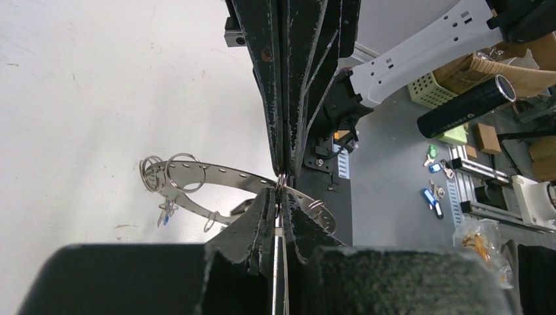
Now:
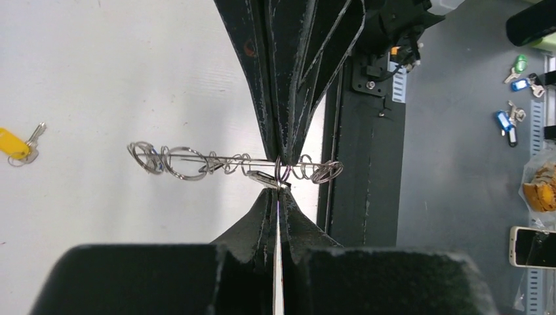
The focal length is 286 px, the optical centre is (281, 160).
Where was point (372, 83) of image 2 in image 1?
[320, 161]
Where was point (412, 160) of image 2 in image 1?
[360, 230]
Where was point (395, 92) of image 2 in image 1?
[340, 170]
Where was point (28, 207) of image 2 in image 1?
out of view
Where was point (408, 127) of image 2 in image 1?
[354, 200]
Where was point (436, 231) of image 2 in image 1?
hidden
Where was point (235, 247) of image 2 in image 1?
on the gripper
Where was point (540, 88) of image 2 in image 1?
[450, 171]
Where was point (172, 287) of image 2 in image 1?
on the gripper
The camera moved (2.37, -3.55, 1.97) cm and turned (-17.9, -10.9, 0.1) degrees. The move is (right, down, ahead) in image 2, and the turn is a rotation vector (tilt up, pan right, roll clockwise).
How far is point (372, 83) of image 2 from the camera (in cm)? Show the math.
Match in image 1: (320, 161)
Lens distortion: small
With the camera's turn undone = (320, 161) rotated by (17.9, 10.9, -0.1) degrees = (382, 66)
Parallax in y = 66 - 83 = -17 px
Pixels from centre = 66 - 160 = -94 px
Depth = (focal length × move down - pixels from centre × move ahead) / parallax = (286 × (-3.55) - (-94) × 1.97) / (-17) = (-1015.3 - (-185.18)) / (-17) = -830.12 / (-17) = 48.8 cm
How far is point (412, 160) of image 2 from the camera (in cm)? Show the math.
Match in image 1: (360, 230)
Lens distortion: small
With the camera's turn undone = (360, 230) rotated by (17.9, 10.9, -0.1) degrees = (420, 141)
Parallax in y = 141 - 160 = -19 px
Pixels from centre = 141 - 160 = -19 px
Depth = (focal length × move down - pixels from centre × move ahead) / parallax = (286 × (-3.55) - (-19) × 1.97) / (-19) = (-1015.3 - (-37.43)) / (-19) = -977.87 / (-19) = 51.5 cm
